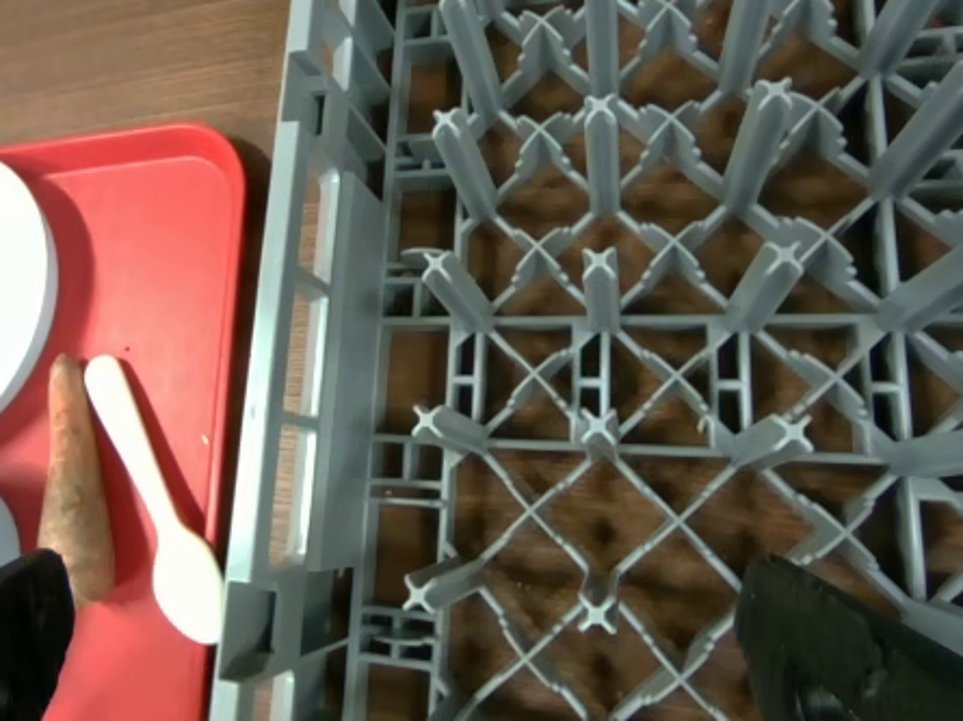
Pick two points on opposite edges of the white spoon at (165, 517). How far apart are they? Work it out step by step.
True size ~ 15.0 cm
Edges: (112, 357), (208, 645)
Size in pixels = sqrt((208 - 112)**2 + (645 - 357)**2) = 304 px
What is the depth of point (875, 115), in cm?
27.6
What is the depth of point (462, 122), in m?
0.246
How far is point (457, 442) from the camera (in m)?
0.250
